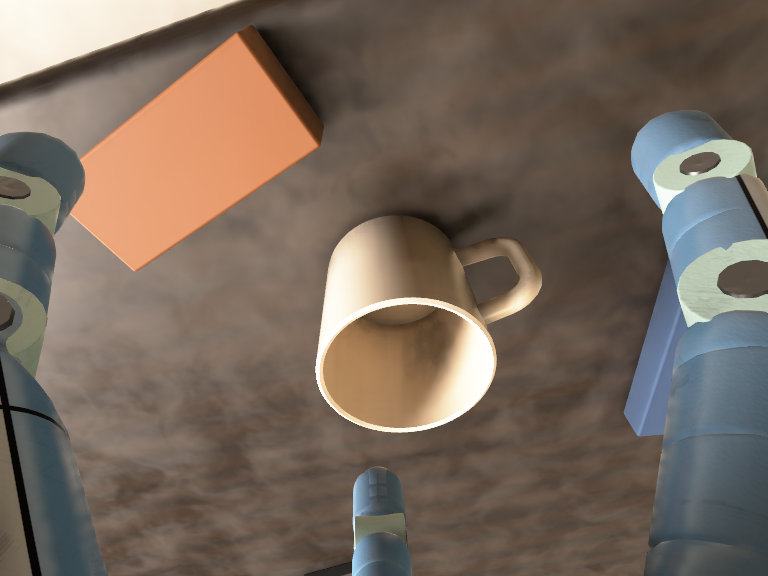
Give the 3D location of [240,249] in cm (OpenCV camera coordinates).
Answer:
(-9.1, -2.4, 30.6)

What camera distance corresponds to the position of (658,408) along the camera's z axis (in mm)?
370

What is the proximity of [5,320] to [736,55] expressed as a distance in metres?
0.331

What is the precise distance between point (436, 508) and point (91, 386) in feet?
1.064

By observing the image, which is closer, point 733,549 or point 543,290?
point 733,549

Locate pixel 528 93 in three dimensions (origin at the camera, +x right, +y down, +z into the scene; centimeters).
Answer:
(7.8, -10.5, 26.2)

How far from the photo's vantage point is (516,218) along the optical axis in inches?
11.95

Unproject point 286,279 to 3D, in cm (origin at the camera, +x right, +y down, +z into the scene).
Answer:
(-6.4, -0.6, 32.0)

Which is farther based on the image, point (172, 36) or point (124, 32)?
point (124, 32)

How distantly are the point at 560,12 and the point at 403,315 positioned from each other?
19.6 centimetres

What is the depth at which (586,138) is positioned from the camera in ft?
0.911

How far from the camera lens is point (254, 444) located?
40.8cm

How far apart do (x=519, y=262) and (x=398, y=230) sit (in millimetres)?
69

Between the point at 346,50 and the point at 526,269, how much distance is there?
14.4 cm

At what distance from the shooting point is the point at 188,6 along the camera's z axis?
633mm

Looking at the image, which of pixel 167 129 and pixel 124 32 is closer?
pixel 167 129

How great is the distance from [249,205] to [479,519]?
1.270ft

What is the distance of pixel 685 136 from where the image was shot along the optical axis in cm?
9.9

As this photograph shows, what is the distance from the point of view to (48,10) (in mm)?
627

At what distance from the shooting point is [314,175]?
0.923 ft

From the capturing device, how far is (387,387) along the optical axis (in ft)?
0.945

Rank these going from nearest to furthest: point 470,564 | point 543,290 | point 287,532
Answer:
point 543,290
point 287,532
point 470,564

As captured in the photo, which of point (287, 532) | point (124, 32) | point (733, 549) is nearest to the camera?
point (733, 549)
